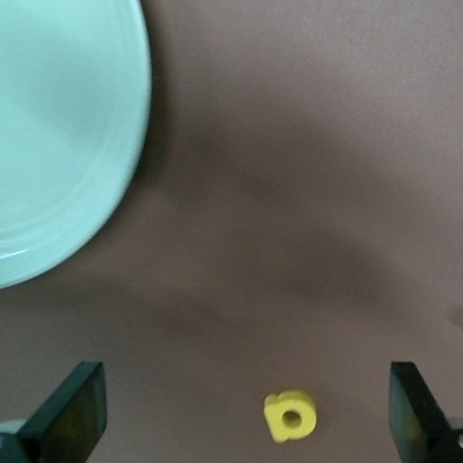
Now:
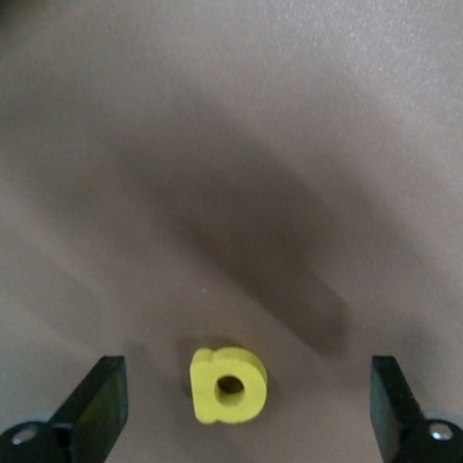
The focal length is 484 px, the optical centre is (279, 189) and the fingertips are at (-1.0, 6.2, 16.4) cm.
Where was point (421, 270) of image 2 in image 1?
[399, 322]
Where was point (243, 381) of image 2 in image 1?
[300, 411]
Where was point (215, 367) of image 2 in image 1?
[281, 405]
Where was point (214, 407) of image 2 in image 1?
[283, 431]
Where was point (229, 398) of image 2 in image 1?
[292, 424]
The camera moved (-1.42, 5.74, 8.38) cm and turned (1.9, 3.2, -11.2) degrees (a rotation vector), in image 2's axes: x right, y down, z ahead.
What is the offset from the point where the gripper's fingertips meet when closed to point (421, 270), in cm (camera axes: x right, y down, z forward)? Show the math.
In image 1: (399, 322)
Lens distortion: small
With the camera's turn undone = (399, 322) rotated by (-1.9, -3.2, 11.2) degrees = (342, 356)
Parallax in y = 356 − 270 = 86 px
Pixels from centre = 356 − 189 = 167 px
Depth = (focal length × move down − pixels from centre × move ahead) ÷ parallax = (484 × 5.74 − 167 × 8.38) ÷ 86 = (2778.16 − 1399.46) ÷ 86 = 1378.7 ÷ 86 = 16.0 cm
Right of the camera = (x − centre x) × depth ÷ focal length = (421 − 279) × 16.0 ÷ 484 = 4.7 cm
Down from the camera = (y − centre y) × depth ÷ focal length = (270 − 189) × 16.0 ÷ 484 = 2.7 cm
From the fingertips = (right, down, depth) − fingertips = (4.7, 2.7, 16.0) − (-1.0, 6.2, 16.4) = (5.7, -3.5, -0.4) cm
Between the fingers? no
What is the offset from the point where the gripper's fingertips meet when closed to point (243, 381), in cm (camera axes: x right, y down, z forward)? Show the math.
In image 1: (300, 411)
Lens distortion: small
With the camera's turn undone = (300, 411) rotated by (-1.9, -3.2, 11.2) degrees = (227, 428)
Parallax in y = 428 − 381 = 47 px
Pixels from centre = 428 − 189 = 239 px
Depth = (focal length × move down − pixels from centre × move ahead) ÷ parallax = (484 × 5.74 − 239 × 8.38) ÷ 47 = (2778.16 − 2002.82) ÷ 47 = 775.34 ÷ 47 = 16.5 cm
Right of the camera = (x − centre x) × depth ÷ focal length = (243 − 279) × 16.5 ÷ 484 = -1.2 cm
Down from the camera = (y − centre y) × depth ÷ focal length = (381 − 189) × 16.5 ÷ 484 = 6.5 cm
From the fingertips = (right, down, depth) − fingertips = (-1.2, 6.5, 16.5) − (-1.0, 6.2, 16.4) = (-0.2, 0.3, 0.1) cm
Between the fingers? yes
